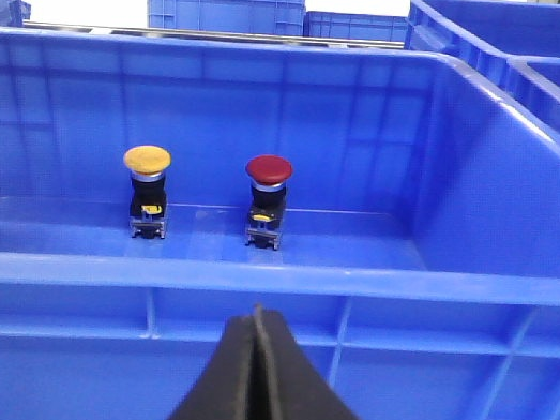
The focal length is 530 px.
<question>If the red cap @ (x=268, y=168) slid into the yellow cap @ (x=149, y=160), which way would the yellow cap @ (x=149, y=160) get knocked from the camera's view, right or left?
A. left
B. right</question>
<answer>A.</answer>
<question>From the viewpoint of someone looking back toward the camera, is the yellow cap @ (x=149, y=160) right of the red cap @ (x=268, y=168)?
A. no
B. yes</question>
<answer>B.</answer>
